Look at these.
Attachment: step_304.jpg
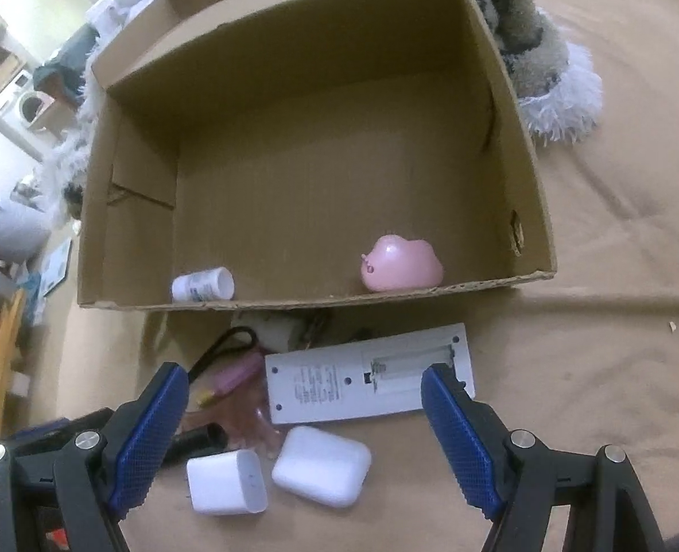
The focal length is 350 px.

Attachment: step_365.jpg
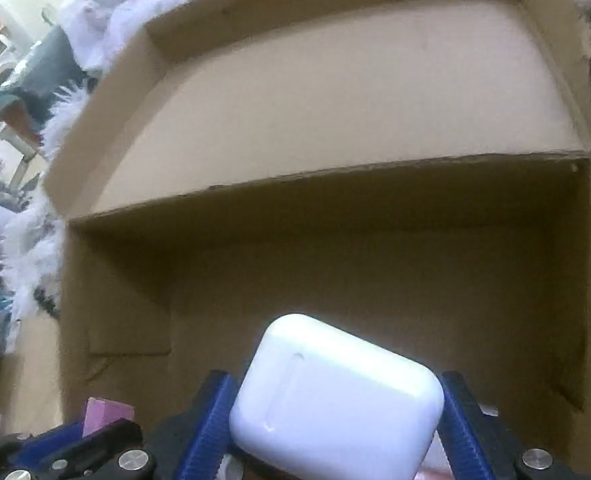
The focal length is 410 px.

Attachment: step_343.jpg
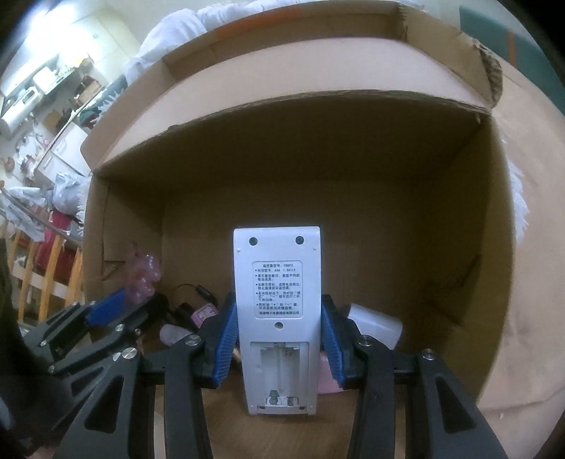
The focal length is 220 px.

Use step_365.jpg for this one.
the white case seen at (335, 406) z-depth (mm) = 96
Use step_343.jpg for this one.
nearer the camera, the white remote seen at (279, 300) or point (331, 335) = point (331, 335)
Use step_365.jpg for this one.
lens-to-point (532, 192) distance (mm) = 155
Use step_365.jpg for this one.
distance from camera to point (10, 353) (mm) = 1298
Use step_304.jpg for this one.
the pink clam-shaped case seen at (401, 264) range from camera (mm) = 219
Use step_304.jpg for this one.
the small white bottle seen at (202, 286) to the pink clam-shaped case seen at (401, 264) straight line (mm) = 147
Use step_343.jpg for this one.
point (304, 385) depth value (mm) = 105
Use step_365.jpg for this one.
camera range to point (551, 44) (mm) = 155
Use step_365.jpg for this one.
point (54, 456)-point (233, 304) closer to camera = point (54, 456)
